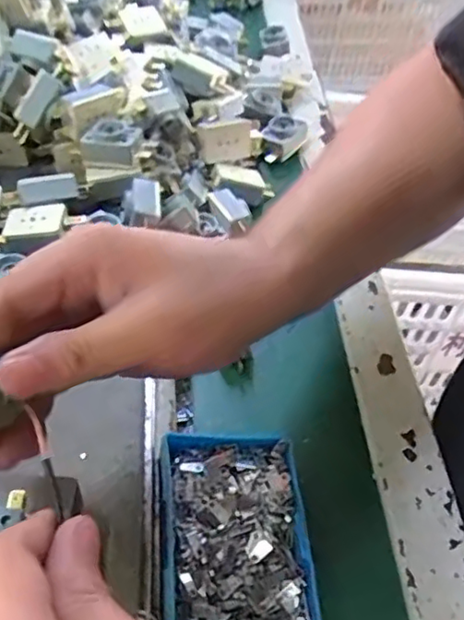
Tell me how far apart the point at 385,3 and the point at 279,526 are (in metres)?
1.39

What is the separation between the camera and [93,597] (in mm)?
155

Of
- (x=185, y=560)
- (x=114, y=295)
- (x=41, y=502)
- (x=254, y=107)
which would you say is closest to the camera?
(x=114, y=295)

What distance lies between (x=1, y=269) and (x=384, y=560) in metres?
0.27

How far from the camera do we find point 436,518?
0.33 metres

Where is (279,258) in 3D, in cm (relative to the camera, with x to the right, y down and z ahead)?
(1.8, -2.0, 26.1)

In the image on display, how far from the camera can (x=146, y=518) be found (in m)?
0.29

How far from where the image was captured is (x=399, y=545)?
31.5cm

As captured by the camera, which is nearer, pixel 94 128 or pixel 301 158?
pixel 94 128

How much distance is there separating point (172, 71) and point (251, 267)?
0.34 metres

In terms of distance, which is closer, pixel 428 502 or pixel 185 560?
pixel 185 560

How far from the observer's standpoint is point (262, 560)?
0.954ft

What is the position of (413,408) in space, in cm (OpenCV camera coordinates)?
(10.7, 6.0, 37.5)

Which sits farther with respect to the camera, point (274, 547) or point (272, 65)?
point (272, 65)

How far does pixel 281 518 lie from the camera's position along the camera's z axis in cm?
30.4

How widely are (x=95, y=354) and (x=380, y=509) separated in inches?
7.90

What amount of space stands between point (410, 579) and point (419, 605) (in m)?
0.01

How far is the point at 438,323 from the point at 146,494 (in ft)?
1.67

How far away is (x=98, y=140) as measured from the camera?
1.383ft

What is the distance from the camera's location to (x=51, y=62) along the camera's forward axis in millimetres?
432

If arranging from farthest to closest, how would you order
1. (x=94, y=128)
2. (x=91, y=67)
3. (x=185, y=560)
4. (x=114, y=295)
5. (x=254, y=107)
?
(x=254, y=107) > (x=91, y=67) > (x=94, y=128) > (x=185, y=560) > (x=114, y=295)

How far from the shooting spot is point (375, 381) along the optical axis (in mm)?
389

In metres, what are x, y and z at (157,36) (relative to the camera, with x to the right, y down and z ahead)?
(-0.068, -0.234, 0.567)
